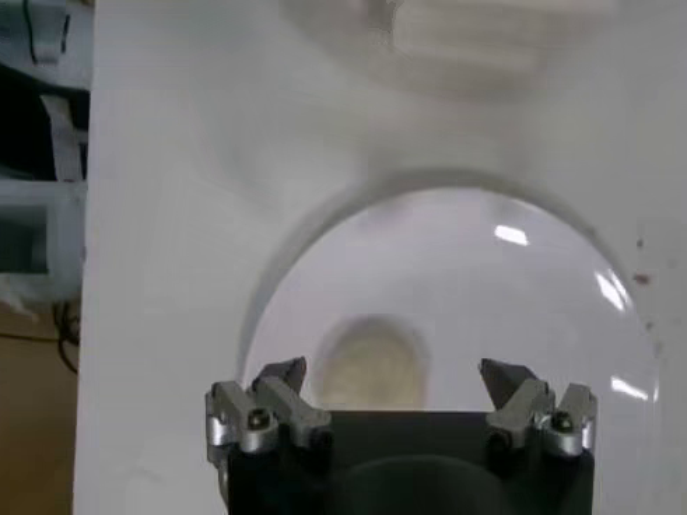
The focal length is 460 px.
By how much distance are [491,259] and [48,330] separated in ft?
3.595

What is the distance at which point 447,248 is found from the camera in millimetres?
351

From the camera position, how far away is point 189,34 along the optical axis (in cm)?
37.2

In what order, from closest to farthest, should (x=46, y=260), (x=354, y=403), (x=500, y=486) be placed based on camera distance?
(x=500, y=486) < (x=354, y=403) < (x=46, y=260)

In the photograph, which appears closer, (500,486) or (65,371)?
(500,486)

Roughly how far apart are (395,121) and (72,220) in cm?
70.3

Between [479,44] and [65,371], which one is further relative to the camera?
[65,371]

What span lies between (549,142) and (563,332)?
15.8cm

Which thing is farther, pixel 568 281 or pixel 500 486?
pixel 568 281

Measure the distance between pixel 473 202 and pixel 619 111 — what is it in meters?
0.165

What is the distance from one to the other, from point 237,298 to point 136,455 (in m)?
0.134

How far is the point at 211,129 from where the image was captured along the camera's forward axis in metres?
0.366

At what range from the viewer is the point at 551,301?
354 millimetres

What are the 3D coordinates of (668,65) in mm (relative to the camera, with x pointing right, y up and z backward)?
(287, 170, -384)

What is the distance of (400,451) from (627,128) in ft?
1.210

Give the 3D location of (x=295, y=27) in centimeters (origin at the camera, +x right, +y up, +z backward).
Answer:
(-3.8, 18.7, -37.5)

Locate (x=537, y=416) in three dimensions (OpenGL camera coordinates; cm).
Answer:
(7.0, -5.7, -15.9)

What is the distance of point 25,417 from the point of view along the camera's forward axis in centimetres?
107.7

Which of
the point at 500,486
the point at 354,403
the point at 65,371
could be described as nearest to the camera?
the point at 500,486

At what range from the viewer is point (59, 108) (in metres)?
0.827

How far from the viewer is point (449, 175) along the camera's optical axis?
36.9 cm

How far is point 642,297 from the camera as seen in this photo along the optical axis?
366 millimetres

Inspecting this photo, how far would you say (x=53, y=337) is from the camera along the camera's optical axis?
109.0 centimetres
